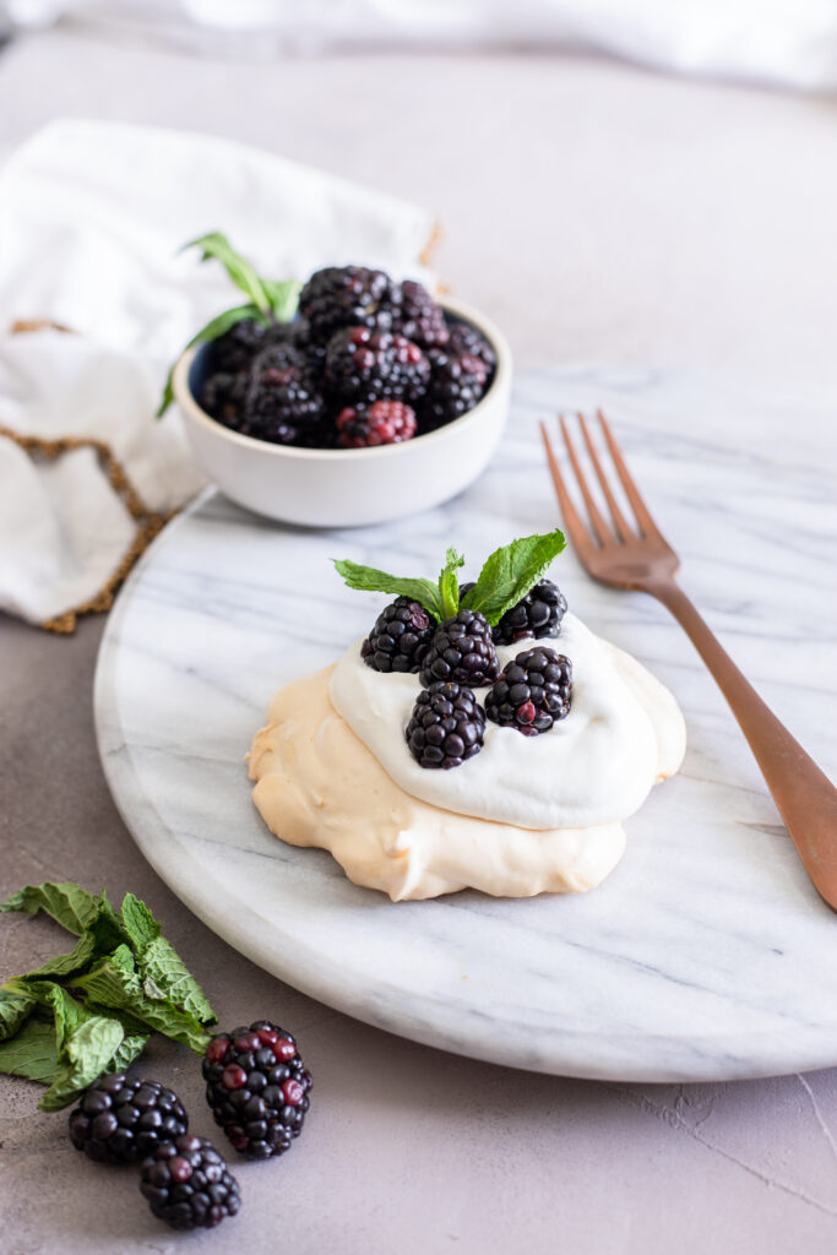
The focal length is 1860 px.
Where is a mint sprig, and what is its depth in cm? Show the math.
Position in the image: (487, 587)
Opposite edges: (352, 587), (560, 553)
Size in pixels = √((560 - 352)² + (587 - 553)²) = 211 px
True size ≈ 5.2 cm
Depth = focal length × true size / size in pixels = 1860 × 5.2 / 211 = 45.8 cm
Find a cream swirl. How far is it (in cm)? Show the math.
Position in the image: (543, 765)
Opposite edges: (356, 734), (684, 746)
Size in pixels = √((684 - 356)² + (746 - 734)²) = 328 px
True size ≈ 7.9 cm
Depth = focal length × true size / size in pixels = 1860 × 7.9 / 328 = 44.8 cm
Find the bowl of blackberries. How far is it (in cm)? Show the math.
Position in the image: (344, 398)
Opposite edges: (178, 403), (510, 387)
Size in pixels = √((510 - 178)² + (403 - 387)²) = 332 px
True size ≈ 9.9 cm
Depth = focal length × true size / size in pixels = 1860 × 9.9 / 332 = 55.5 cm
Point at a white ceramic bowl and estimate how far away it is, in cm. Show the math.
Position in the image: (352, 468)
Opposite edges: (208, 476), (500, 435)
Size in pixels = √((500 - 208)² + (476 - 435)²) = 295 px
True size ≈ 8.8 cm
Depth = focal length × true size / size in pixels = 1860 × 8.8 / 295 = 55.5 cm
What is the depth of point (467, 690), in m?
0.442
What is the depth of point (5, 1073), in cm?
43.8
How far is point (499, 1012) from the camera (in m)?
0.422
